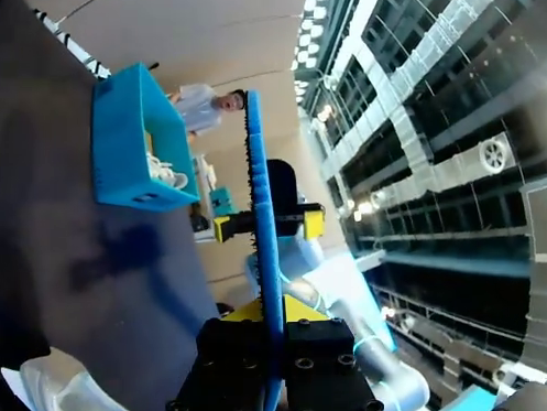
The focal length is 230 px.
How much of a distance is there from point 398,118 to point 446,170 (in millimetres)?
1545

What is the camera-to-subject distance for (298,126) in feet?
9.199

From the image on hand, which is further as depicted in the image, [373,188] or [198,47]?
[373,188]

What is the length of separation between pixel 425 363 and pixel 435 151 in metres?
6.442

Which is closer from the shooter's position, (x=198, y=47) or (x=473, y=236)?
(x=198, y=47)

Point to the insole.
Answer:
(263, 236)

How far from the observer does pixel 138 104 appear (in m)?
0.384

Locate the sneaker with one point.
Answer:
(69,400)

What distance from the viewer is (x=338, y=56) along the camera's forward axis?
17.198 feet

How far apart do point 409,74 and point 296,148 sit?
3.033m

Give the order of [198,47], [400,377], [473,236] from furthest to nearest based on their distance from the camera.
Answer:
[473,236], [198,47], [400,377]

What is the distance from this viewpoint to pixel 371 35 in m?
4.267

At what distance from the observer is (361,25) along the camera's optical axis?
389.9cm

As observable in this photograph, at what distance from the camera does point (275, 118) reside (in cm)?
267.9

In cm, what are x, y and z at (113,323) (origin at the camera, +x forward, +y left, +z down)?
(30.8, 28.9, 21.2)

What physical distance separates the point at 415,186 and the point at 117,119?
5.430 m

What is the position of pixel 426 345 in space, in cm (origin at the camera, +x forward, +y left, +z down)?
(499.9, -465.0, 426.1)

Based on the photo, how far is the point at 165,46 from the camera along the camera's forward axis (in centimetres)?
146.3

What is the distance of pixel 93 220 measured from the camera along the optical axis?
1.134 feet
